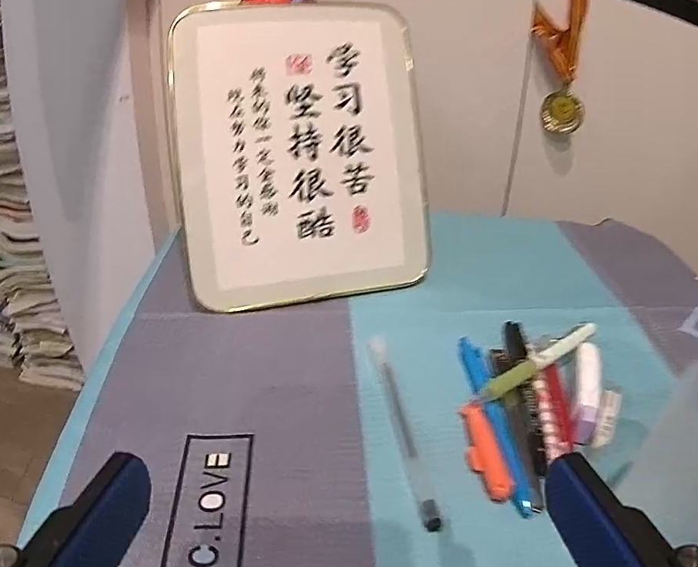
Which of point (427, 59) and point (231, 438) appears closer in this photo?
point (231, 438)

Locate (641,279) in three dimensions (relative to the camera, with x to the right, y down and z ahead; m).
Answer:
(0.307, -0.010, 0.430)

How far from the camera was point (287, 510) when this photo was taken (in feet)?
0.708

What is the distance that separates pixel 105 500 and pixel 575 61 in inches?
28.14

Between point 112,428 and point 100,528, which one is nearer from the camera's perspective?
point 100,528

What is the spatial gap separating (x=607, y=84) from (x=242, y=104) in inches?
21.94

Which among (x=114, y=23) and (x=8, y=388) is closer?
(x=114, y=23)

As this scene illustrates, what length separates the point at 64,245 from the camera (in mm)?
695

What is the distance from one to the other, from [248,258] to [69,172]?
478 millimetres

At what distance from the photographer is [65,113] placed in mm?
575

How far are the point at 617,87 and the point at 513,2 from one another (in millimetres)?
204

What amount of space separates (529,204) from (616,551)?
2.307 ft

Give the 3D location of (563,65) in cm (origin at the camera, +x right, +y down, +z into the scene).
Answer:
(29.8, -31.3, 57.0)

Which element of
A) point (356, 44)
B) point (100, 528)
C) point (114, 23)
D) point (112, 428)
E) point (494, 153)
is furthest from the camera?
point (494, 153)

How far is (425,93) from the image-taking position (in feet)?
2.044

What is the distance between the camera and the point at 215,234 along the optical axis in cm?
33.9

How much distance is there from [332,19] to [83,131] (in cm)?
44.8

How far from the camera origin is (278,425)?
0.263m

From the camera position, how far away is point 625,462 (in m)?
0.240

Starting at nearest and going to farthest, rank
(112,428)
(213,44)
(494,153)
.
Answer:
(112,428) → (213,44) → (494,153)

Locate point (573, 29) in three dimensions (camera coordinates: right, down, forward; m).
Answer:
(0.312, -0.366, 0.547)

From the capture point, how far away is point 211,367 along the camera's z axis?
0.299 metres

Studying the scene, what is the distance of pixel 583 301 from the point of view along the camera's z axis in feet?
1.274
